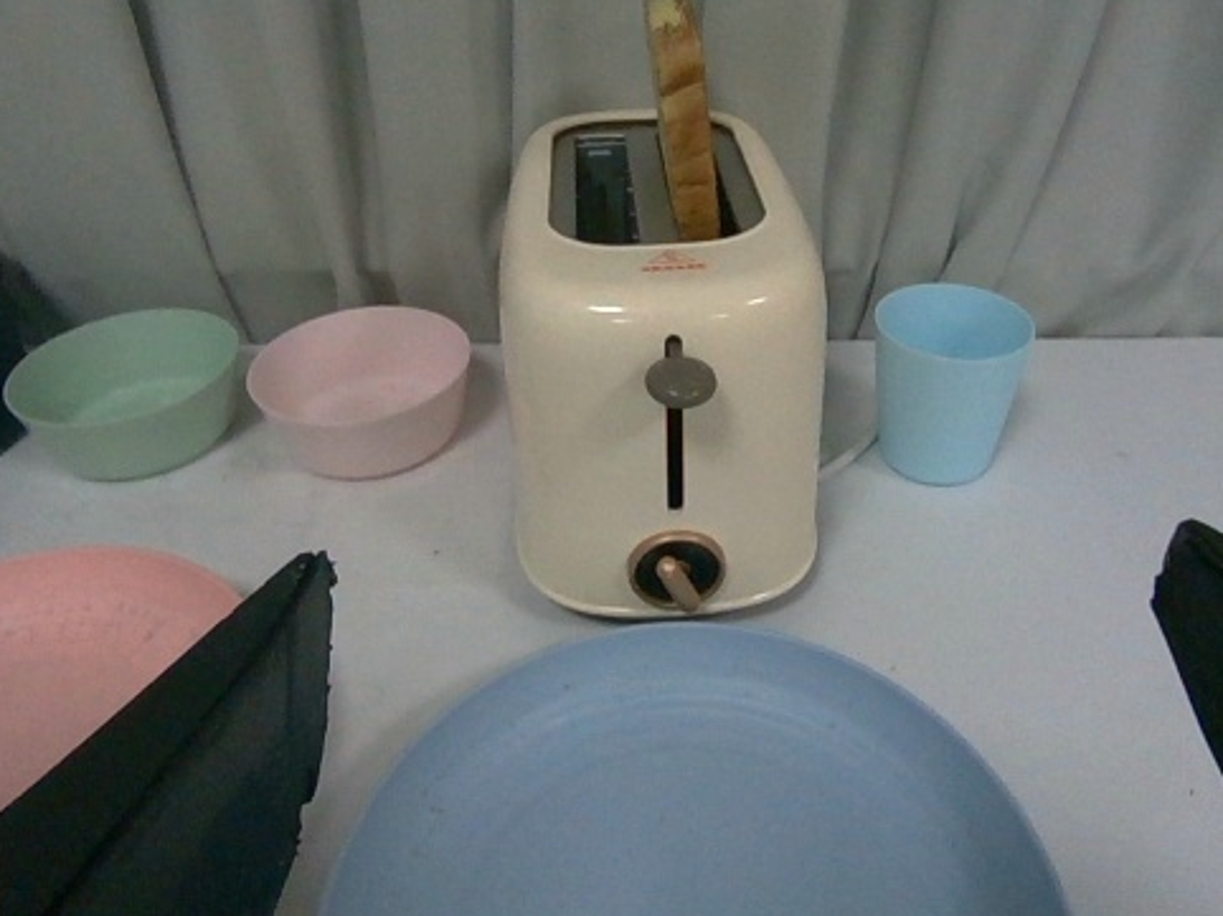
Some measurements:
Would pulling the blue cup to the right bring it closer to the centre of the photo?
Answer:
no
If the blue cup were slid straight up to the top edge of the photo, would it still be in the right half?
Answer:
yes
Between the small pink bowl at <359, 384> and the image centre, which has the smaller pixel x-coordinate, the centre or the object?
Answer:
the object
